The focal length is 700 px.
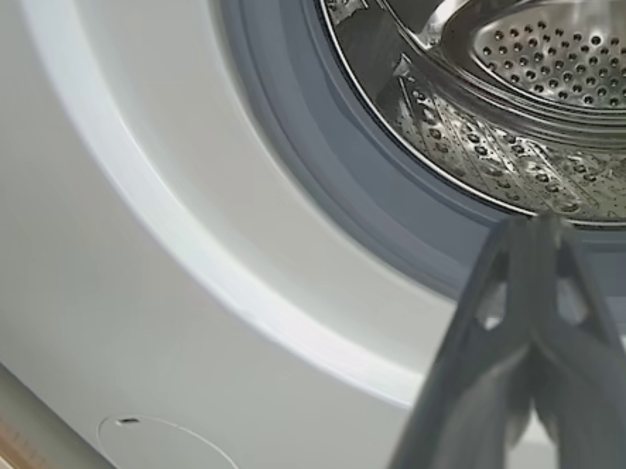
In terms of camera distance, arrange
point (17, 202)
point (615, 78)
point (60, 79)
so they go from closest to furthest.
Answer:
point (60, 79) < point (17, 202) < point (615, 78)

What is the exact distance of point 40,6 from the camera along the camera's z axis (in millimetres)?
352

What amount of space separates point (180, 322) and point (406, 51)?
0.373m

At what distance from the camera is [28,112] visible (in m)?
0.388

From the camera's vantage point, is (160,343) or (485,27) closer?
(160,343)

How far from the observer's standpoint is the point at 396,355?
43.1cm

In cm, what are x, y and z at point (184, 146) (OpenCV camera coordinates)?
(-6.2, -4.5, 39.1)

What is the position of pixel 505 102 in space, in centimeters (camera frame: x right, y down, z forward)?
(19.3, -13.8, 70.6)

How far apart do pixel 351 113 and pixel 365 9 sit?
0.975 ft

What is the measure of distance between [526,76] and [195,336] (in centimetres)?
42.6

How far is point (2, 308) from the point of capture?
50.6 centimetres

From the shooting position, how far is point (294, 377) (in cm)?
44.6

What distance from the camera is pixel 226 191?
0.400 meters

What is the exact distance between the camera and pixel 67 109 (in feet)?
1.238

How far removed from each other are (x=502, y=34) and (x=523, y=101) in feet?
0.243

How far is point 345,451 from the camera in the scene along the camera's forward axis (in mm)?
479

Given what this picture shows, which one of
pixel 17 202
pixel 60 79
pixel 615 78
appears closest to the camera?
pixel 60 79

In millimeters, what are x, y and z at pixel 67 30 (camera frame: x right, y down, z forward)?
(-109, -95, 364)

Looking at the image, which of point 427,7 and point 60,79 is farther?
point 427,7

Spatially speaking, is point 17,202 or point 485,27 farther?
point 485,27

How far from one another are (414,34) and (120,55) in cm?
39.8

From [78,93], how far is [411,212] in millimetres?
169

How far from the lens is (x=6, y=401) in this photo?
0.574 meters
